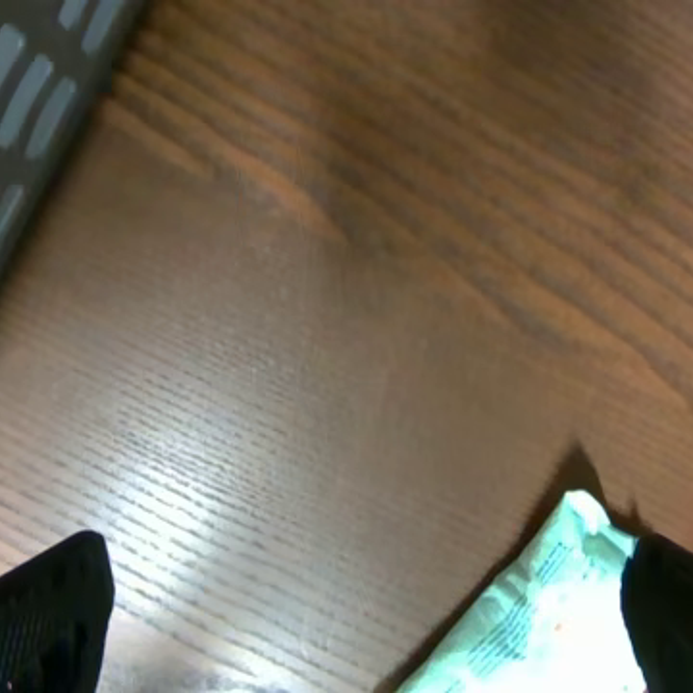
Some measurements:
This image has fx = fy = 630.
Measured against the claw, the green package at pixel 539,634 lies right.
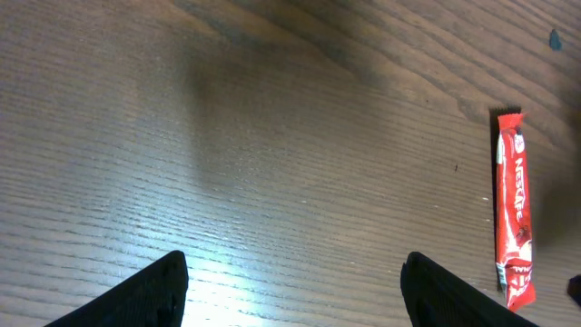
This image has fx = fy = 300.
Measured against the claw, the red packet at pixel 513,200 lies right.
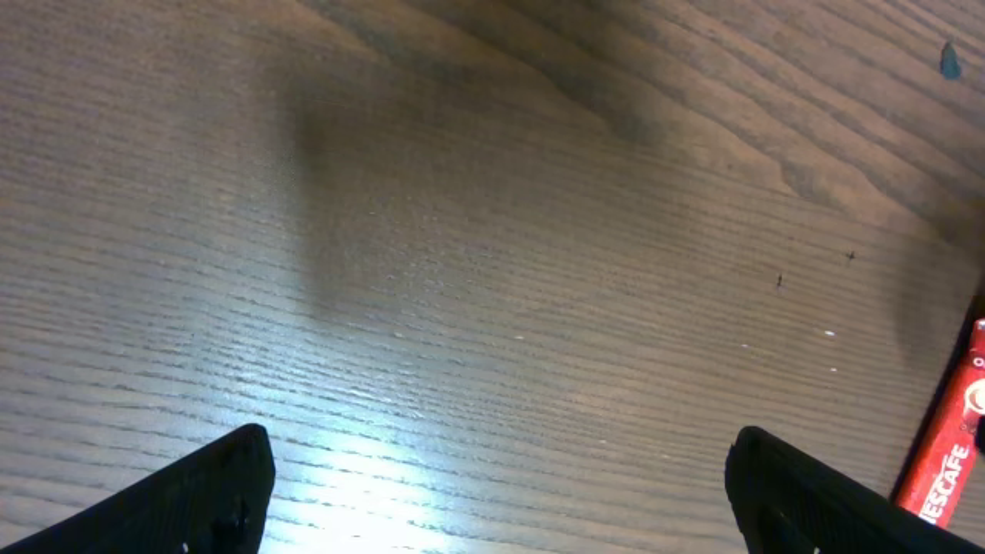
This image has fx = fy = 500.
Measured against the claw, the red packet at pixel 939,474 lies right.
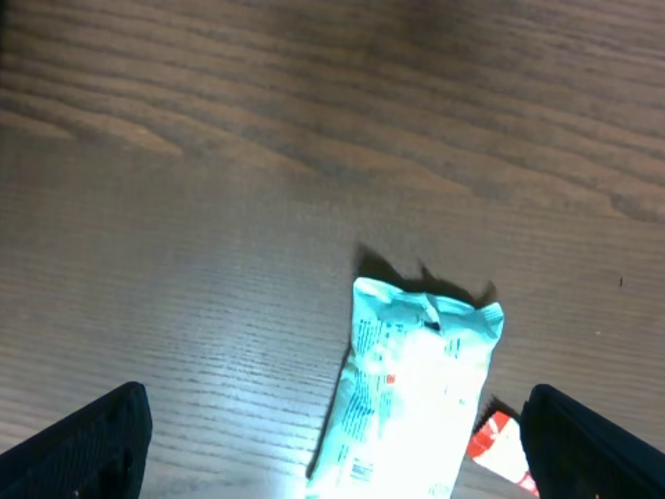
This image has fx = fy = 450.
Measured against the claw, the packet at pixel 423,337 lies right.
